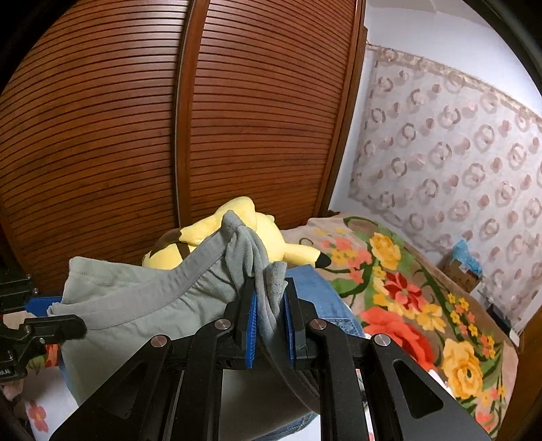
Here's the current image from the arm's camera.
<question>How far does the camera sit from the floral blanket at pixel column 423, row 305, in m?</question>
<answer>0.628 m.</answer>
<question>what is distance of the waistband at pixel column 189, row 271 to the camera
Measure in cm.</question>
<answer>14.5 cm.</answer>
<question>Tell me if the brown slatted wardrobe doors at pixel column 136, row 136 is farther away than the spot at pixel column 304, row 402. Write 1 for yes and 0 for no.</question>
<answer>1</answer>
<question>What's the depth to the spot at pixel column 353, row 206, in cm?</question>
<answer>194.9 cm.</answer>
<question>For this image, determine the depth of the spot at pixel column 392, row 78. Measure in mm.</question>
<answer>1220 mm.</answer>
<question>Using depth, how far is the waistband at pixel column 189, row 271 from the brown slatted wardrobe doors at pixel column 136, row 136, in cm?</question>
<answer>51.7 cm.</answer>
